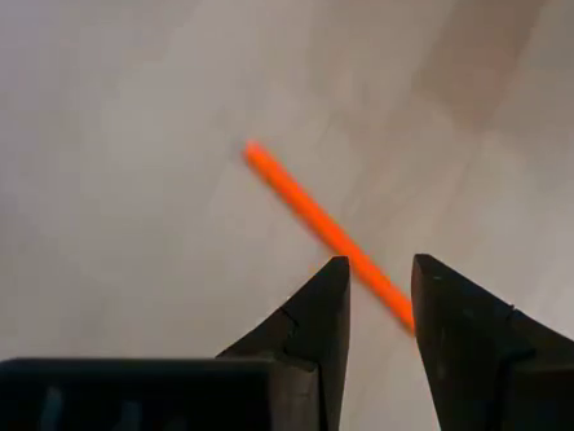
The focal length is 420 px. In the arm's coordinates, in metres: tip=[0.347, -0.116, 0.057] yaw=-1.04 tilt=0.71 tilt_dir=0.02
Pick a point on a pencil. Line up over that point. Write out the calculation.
Pencil: pixel (317, 224)
Spot straight below the gripper: (296, 288)
Offset right in the image ≈ 0.008 m
Offset up in the image ≈ 0.025 m
Image right, in the arm's axes = (cos(yaw), sin(yaw)) = (cos(-1.04), sin(-1.04)) = (0.506, -0.862)
Image up, in the arm's axes = (-sin(yaw), cos(yaw)) = (0.862, 0.506)
Move = offset right × image right + offset up × image up = 0.008 × (0.506, -0.862) + 0.025 × (0.862, 0.506) = (0.026, 0.006) m
New position = tip + move = (0.347, -0.116) + (0.026, 0.006) = (0.373, -0.110) m
Distance to move = √(0.026² + 0.006²) = 0.027 m
Lined up to begin with (within 0.02 m)? 0.027 ≥ 0.02, so no
